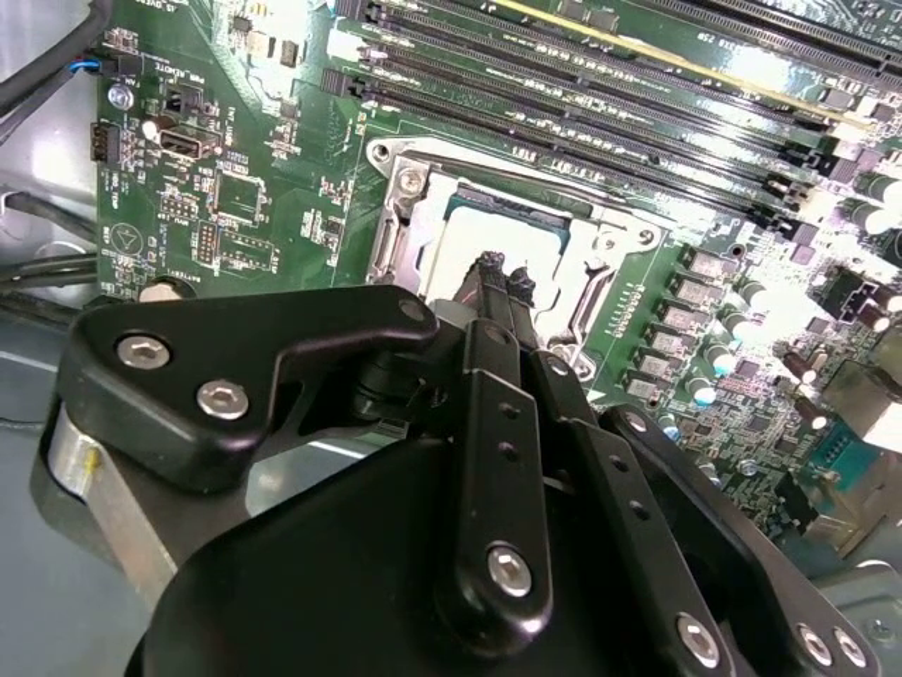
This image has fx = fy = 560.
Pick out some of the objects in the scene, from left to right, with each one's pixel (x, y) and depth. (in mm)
1. black cable: [24, 202]; 218 mm
2. black cable: [45, 68]; 150 mm
3. black cable: [51, 315]; 240 mm
4. black cable: [66, 278]; 225 mm
5. black cable: [79, 263]; 224 mm
6. black memory slot: [649, 178]; 181 mm
7. black memory slot: [656, 147]; 176 mm
8. black memory slot: [657, 107]; 171 mm
9. silver capacitor: [702, 392]; 208 mm
10. green motherboard: [703, 198]; 182 mm
11. silver capacitor: [720, 358]; 201 mm
12. silver capacitor: [739, 326]; 195 mm
13. silver capacitor: [754, 294]; 190 mm
14. black memory slot: [808, 41]; 154 mm
15. silver capacitor: [815, 416]; 206 mm
16. silver capacitor: [874, 220]; 176 mm
17. silver capacitor: [885, 189]; 172 mm

